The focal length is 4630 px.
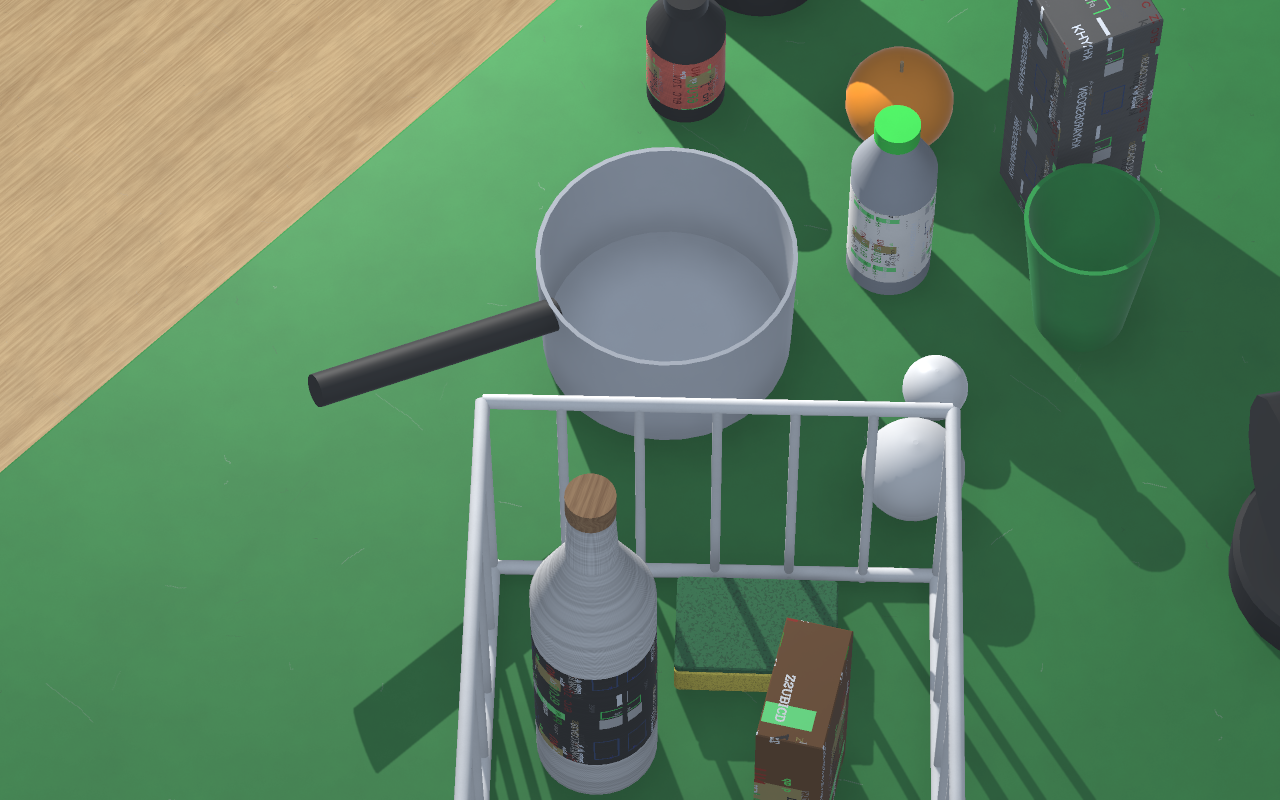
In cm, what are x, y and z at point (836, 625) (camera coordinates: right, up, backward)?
(12.4, -14.2, -292.4)

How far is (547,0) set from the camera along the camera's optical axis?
425.1 cm

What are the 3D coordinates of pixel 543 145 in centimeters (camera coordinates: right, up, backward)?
(-6.6, 17.3, -315.8)

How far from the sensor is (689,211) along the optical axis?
10.147 feet

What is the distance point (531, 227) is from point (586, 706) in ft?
1.46

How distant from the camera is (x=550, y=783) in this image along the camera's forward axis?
9.513ft

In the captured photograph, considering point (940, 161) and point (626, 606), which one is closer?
point (626, 606)

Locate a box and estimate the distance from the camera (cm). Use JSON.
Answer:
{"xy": [1078, 88], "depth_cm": 295.8}

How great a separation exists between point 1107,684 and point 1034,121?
0.38m

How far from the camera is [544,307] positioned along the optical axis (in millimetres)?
2974

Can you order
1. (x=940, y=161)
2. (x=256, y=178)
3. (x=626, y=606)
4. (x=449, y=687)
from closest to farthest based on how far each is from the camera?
(x=626, y=606) < (x=449, y=687) < (x=940, y=161) < (x=256, y=178)

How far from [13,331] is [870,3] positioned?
1.12 metres

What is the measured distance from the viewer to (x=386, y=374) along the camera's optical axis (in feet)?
9.60

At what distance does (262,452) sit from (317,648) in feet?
0.50

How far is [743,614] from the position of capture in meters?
2.93

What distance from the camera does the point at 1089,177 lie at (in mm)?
3018

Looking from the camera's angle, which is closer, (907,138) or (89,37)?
(907,138)

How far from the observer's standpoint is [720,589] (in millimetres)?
2938
